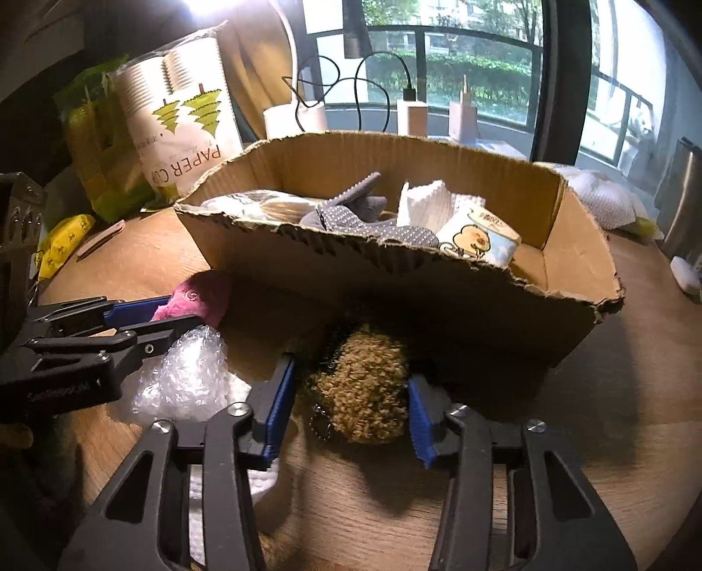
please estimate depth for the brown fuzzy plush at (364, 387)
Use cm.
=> 9.4
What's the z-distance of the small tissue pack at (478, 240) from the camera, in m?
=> 0.142
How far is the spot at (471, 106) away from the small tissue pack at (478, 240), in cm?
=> 25.4
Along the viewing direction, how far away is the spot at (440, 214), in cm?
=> 16.8
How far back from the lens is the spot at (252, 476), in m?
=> 0.092
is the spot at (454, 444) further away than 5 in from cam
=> No
